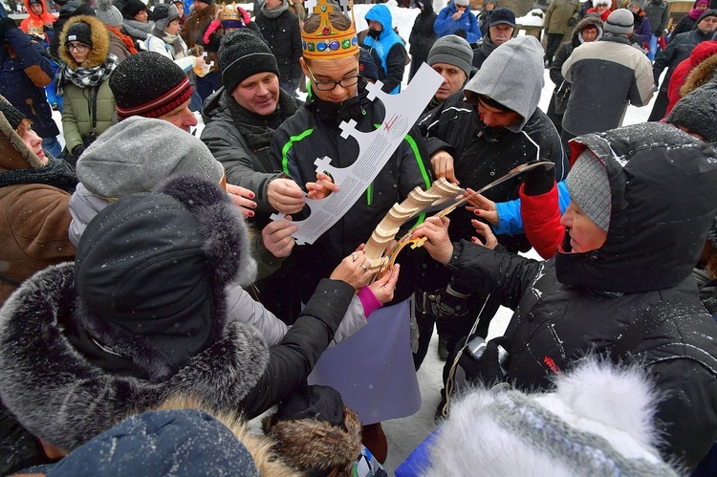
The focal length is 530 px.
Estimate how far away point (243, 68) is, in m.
1.617
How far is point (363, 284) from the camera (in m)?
1.211
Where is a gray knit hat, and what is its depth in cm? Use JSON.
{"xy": [148, 165], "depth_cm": 102.1}
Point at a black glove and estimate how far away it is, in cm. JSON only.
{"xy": [483, 362], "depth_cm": 113.3}
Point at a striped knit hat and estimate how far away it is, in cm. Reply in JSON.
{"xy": [148, 86], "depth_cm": 155.8}
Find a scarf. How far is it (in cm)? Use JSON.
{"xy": [259, 122], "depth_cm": 167.8}
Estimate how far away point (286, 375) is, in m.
0.948
